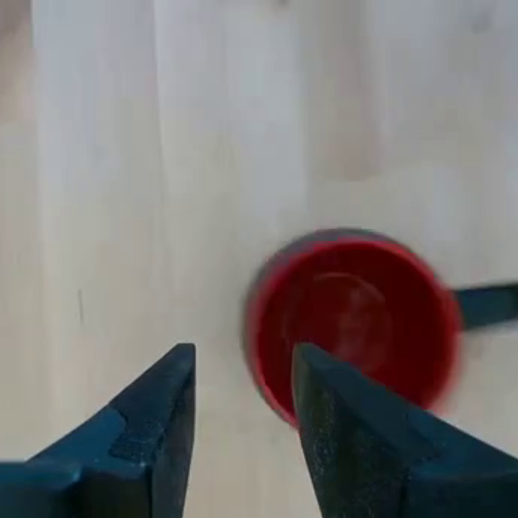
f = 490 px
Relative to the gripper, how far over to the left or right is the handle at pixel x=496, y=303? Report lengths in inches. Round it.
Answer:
7 inches to the right
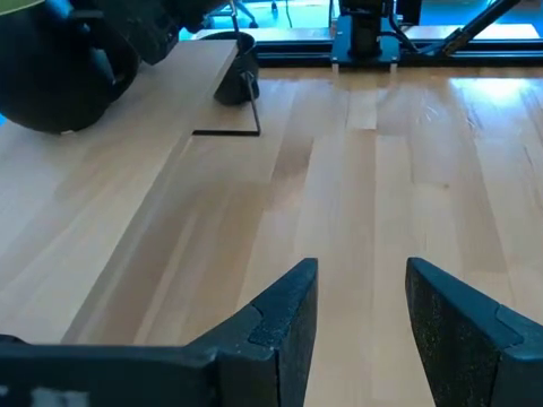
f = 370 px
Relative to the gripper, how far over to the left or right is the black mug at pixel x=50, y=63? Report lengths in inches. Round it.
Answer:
9 inches to the left
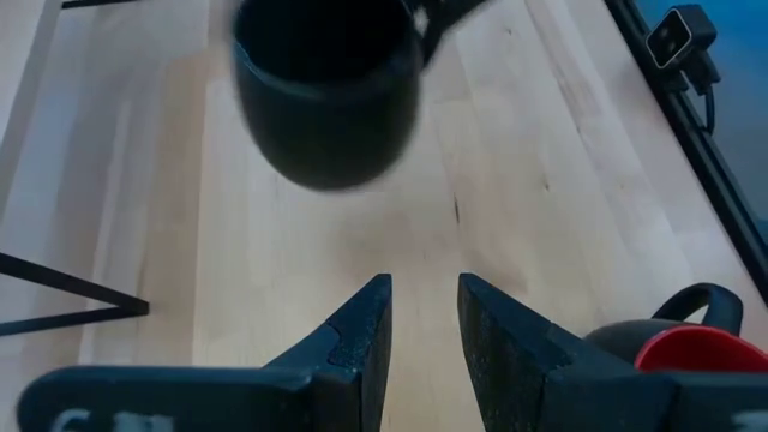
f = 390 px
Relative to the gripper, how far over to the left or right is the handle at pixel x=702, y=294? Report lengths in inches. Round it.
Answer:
8 inches to the right
